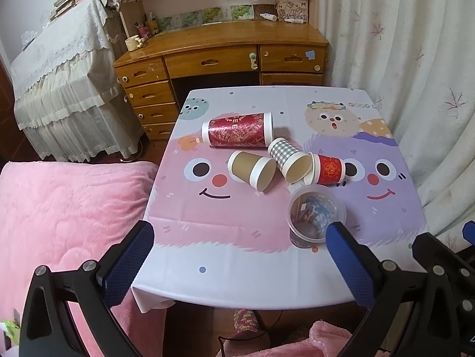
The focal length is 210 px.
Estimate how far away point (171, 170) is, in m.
0.511
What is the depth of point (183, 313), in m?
0.823
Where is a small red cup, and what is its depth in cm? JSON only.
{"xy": [329, 169], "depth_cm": 40.1}
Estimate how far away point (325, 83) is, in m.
1.031
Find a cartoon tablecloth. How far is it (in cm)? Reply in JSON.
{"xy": [213, 242], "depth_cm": 38.7}
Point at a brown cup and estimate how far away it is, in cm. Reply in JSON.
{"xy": [251, 170], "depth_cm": 41.6}
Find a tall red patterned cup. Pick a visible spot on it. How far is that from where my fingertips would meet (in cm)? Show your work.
Where the fingertips would meet: at (240, 214), depth ≈ 13.1 cm
Tall red patterned cup: at (237, 131), depth ≈ 48.3 cm
Forward = object depth - fingertip depth = 48.3 - 13.1 = 35.2 cm
Right of the fingertips ≈ -0.7 cm
Down from the fingertips ≈ -10.6 cm
Distance = sqrt(forward^2 + right^2 + down^2) = sqrt(35.2^2 + (-0.7)^2 + (-10.6)^2) = 36.8 cm
